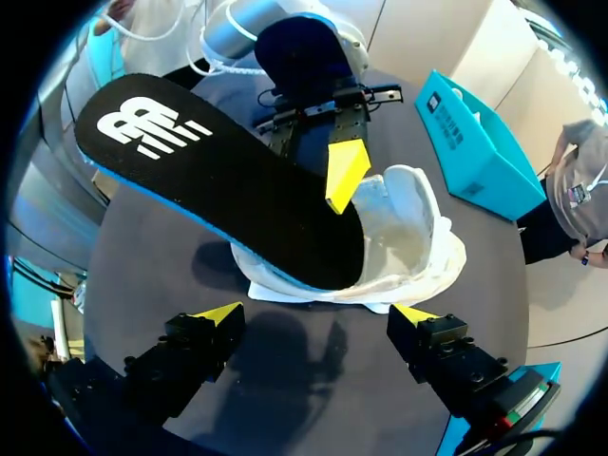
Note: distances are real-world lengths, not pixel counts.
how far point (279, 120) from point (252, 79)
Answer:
43.0cm.
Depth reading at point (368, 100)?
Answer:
12.7cm.
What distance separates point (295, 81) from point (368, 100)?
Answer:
6.1cm.
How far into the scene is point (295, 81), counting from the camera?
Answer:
12.9cm.
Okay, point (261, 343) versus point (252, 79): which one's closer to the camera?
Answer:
Point (261, 343).
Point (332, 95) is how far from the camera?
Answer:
12.7cm.
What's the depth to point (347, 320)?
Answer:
21.9cm.
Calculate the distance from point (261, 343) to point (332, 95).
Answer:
24.9cm.
